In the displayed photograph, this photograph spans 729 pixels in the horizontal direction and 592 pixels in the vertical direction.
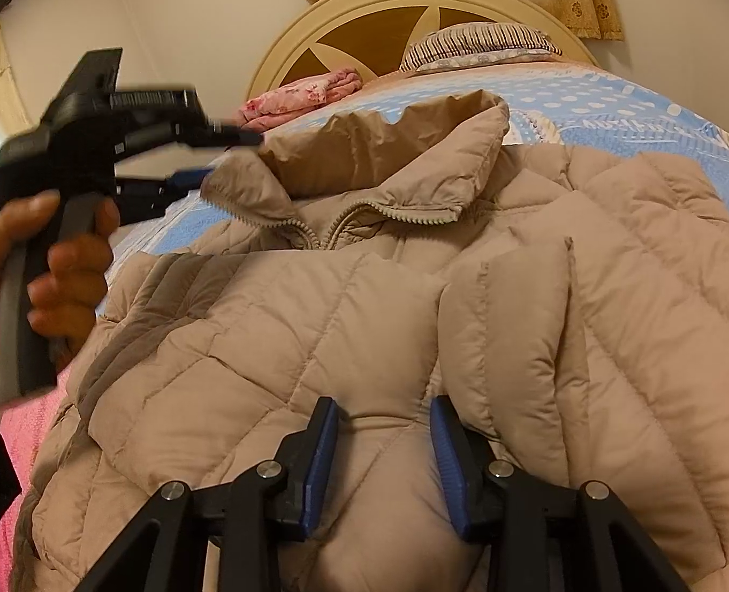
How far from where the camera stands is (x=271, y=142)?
10.95 inches

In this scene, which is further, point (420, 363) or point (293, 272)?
point (293, 272)

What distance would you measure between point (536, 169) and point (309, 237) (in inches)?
6.43

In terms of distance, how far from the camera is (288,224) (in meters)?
0.236

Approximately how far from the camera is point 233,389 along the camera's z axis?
119 millimetres

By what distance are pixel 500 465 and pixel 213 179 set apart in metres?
0.246

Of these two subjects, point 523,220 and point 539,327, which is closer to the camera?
point 539,327

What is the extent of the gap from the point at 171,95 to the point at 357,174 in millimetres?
178

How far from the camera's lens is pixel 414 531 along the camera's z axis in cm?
7.1

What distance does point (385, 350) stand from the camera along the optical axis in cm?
11.7

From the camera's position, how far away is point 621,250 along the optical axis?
103mm

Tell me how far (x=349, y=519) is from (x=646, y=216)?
170 millimetres

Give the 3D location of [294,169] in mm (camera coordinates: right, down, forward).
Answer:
(-64, -116, 281)

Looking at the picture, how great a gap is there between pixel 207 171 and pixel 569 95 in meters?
0.567

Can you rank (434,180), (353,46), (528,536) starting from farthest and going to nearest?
(353,46)
(434,180)
(528,536)

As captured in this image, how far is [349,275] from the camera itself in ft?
0.466

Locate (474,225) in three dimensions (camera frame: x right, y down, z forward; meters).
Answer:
(0.059, -0.039, 0.170)

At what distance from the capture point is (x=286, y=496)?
66 mm

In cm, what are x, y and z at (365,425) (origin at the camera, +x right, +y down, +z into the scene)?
(0.0, 4.3, 10.5)

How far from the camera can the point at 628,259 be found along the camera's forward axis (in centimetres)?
10.0

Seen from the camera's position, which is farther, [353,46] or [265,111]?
[353,46]

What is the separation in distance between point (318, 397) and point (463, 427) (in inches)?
2.09

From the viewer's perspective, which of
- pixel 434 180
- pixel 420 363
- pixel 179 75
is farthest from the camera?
pixel 179 75
